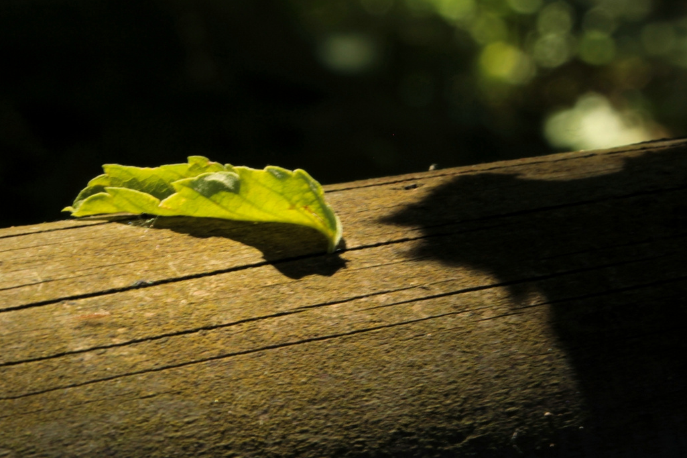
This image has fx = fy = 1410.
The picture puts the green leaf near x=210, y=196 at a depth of 11.6 in.
